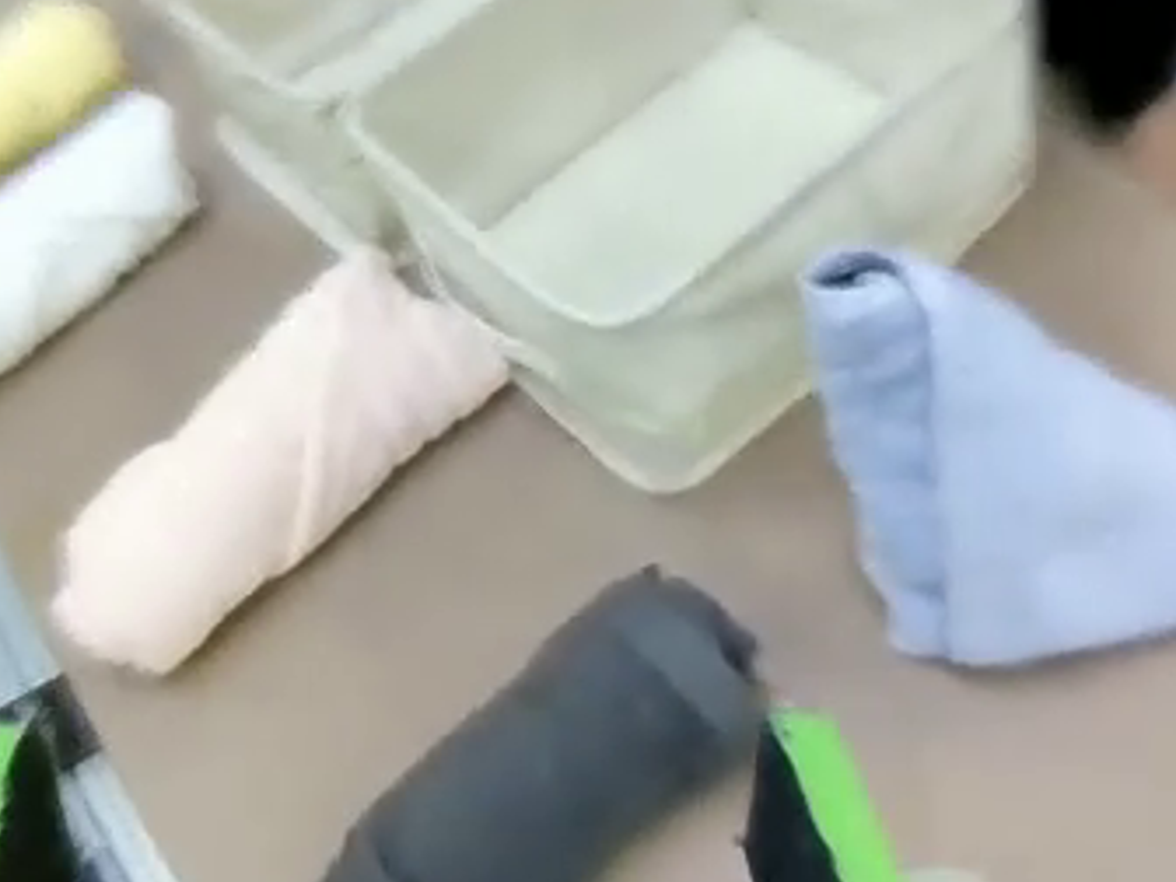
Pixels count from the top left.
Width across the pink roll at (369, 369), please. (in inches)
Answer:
3.4 inches
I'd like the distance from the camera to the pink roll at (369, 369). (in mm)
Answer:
605 millimeters
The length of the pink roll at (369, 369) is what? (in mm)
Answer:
245 millimeters
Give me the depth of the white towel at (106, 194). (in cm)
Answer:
75.3 centimeters
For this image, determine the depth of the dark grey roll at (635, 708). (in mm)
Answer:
457 millimeters
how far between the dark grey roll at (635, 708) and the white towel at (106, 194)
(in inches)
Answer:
18.3 inches
